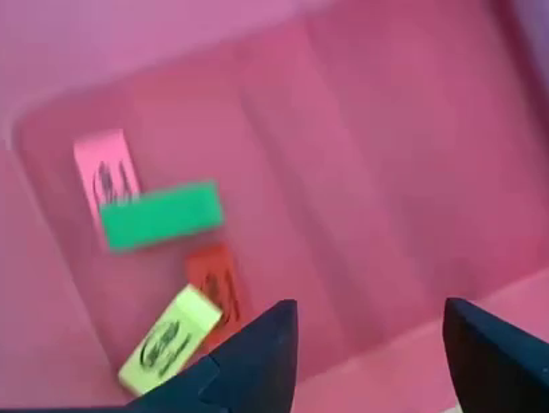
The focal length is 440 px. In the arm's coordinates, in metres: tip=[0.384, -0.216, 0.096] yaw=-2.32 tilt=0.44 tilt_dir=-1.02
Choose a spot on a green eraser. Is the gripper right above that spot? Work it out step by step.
Green eraser: pixel (180, 212)
Going straight down, the gripper lands at: (330, 294)
Gap right in the picture: about -0.068 m
Gap up in the picture: about 0.036 m
Picture right, in the arm's axes = (cos(yaw), sin(yaw)) = (cos(-2.32), sin(-2.32)) = (-0.681, -0.732)
Picture up, in the arm's axes = (-sin(yaw), cos(yaw)) = (0.732, -0.681)
Move = gap right * picture right + gap up * picture up = -0.068 * (-0.681, -0.732) + 0.036 * (0.732, -0.681) = (0.073, 0.025) m
New position = tip + move = (0.384, -0.216) + (0.073, 0.025) = (0.457, -0.191) m
Length of the move = sqrt(0.073^2 + 0.025^2) = 0.077 m
Lined up (within 0.02 m)? 0.077 >= 0.02, so no
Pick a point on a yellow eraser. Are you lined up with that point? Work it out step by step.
Yellow eraser: pixel (185, 323)
Going straight down, the gripper lands at: (330, 294)
Gap right in the picture: about -0.064 m
Gap up in the picture: about -0.012 m
Picture right, in the arm's axes = (cos(yaw), sin(yaw)) = (cos(-2.32), sin(-2.32)) = (-0.681, -0.732)
Picture up, in the arm's axes = (-sin(yaw), cos(yaw)) = (0.732, -0.681)
Move = gap right * picture right + gap up * picture up = -0.064 * (-0.681, -0.732) + (-0.012) * (0.732, -0.681) = (0.035, 0.055) m
New position = tip + move = (0.384, -0.216) + (0.035, 0.055) = (0.419, -0.161) m
Length of the move = sqrt(0.035^2 + 0.055^2) = 0.065 m
Lined up (within 0.02 m)? 0.065 >= 0.02, so no
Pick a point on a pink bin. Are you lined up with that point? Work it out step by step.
Pink bin: pixel (431, 138)
Going straight down, the gripper lands at: (330, 294)
Gap right in the picture: about 0.052 m
Gap up in the picture: about 0.078 m
Picture right, in the arm's axes = (cos(yaw), sin(yaw)) = (cos(-2.32), sin(-2.32)) = (-0.681, -0.732)
Picture up, in the arm's axes = (-sin(yaw), cos(yaw)) = (0.732, -0.681)
Move = gap right * picture right + gap up * picture up = 0.052 * (-0.681, -0.732) + 0.078 * (0.732, -0.681) = (0.022, -0.091) m
New position = tip + move = (0.384, -0.216) + (0.022, -0.091) = (0.406, -0.307) m
Length of the move = sqrt(0.022^2 + (-0.091)^2) = 0.094 m
Lined up (within 0.02 m)? 0.094 >= 0.02, so no
